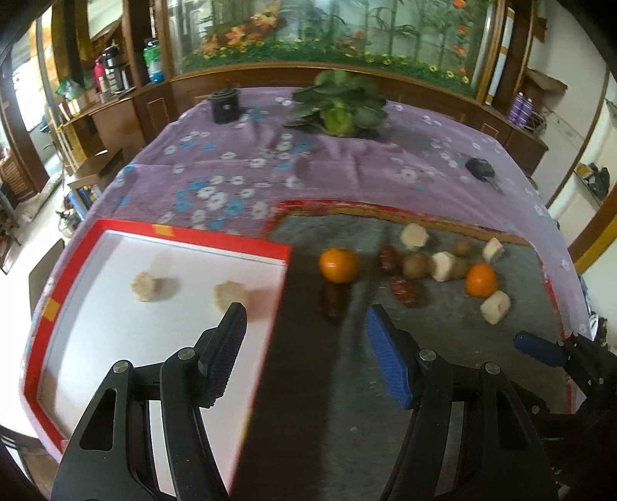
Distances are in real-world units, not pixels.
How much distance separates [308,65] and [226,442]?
1.323m

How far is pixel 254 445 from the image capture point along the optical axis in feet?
0.396

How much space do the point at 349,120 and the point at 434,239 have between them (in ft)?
0.735

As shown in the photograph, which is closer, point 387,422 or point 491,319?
point 387,422

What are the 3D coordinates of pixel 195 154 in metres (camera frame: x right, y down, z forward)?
(-0.178, -0.158, 0.334)

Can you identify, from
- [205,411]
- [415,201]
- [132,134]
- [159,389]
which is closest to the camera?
[159,389]

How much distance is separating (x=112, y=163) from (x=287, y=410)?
1395mm

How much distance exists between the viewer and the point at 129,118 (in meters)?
0.935

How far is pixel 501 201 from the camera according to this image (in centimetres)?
30.3

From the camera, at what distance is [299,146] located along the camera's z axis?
13.61 inches

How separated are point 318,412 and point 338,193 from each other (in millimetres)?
226

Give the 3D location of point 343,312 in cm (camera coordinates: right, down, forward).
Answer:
(3.0, 4.8, 18.4)

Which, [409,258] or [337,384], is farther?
[409,258]

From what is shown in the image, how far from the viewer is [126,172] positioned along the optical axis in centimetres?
29.4

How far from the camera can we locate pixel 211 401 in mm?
64

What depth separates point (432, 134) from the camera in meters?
0.424

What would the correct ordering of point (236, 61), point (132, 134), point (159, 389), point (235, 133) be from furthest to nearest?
point (132, 134) > point (236, 61) > point (235, 133) > point (159, 389)

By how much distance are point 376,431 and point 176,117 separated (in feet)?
5.241

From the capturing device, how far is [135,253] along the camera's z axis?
0.698 feet

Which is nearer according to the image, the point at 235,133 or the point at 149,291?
the point at 149,291

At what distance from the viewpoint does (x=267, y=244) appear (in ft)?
0.622

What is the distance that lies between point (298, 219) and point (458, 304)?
183 mm

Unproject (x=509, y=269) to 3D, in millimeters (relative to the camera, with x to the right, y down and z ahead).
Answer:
(257, 22, 217)
